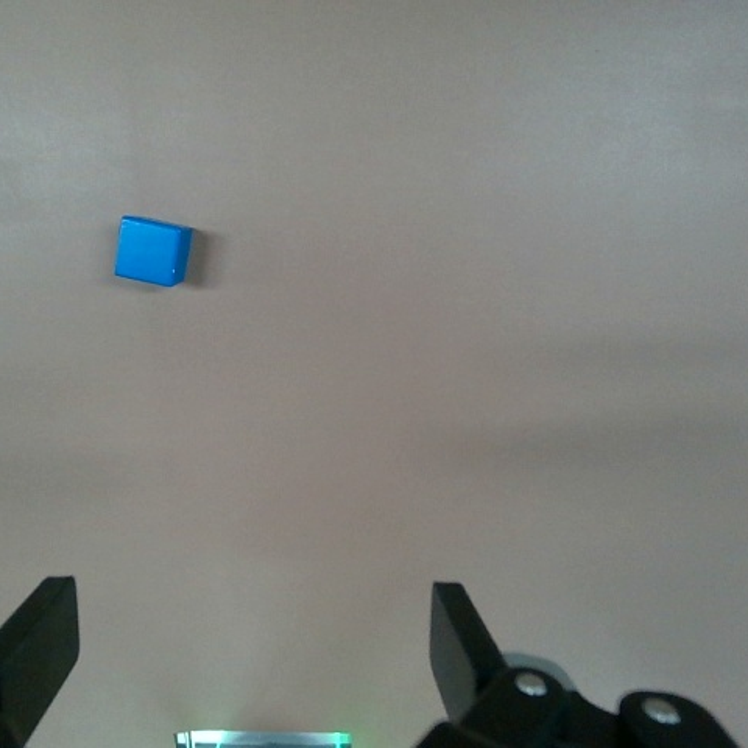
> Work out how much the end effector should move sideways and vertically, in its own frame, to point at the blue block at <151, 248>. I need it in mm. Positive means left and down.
(107, -125)
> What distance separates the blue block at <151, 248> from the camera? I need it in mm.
493
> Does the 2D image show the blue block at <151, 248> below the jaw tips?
no
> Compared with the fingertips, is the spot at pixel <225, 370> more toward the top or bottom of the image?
top
